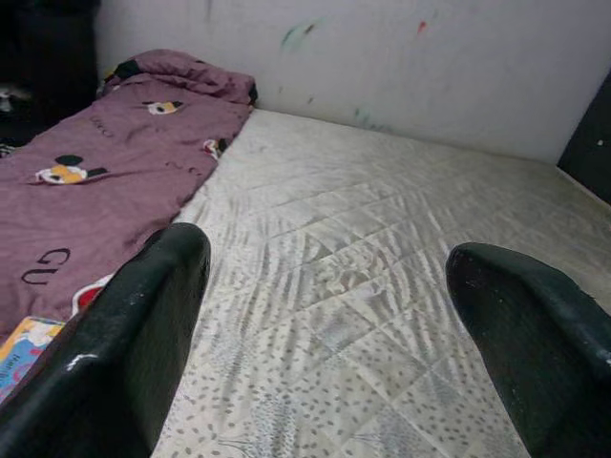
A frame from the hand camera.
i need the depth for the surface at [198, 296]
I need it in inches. ~3.8 in.
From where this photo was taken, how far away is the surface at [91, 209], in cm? ~70.7 cm.
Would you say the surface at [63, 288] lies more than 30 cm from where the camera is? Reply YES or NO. YES.
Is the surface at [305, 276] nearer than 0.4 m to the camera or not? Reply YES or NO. NO.
